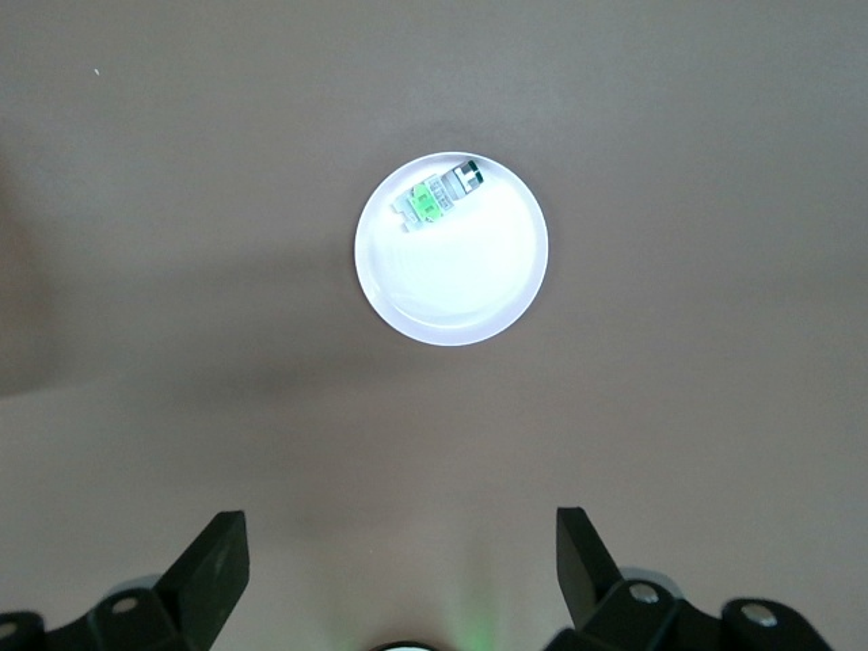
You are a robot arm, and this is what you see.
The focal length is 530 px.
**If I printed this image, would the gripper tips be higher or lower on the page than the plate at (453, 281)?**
lower

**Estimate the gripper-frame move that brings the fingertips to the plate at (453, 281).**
3.0 centimetres to the right, then 6.4 centimetres up, then 36.8 centimetres forward

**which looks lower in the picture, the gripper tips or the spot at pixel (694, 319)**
the gripper tips

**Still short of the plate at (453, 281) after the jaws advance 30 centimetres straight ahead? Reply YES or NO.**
YES

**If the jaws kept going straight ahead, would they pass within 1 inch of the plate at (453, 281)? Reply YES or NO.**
NO

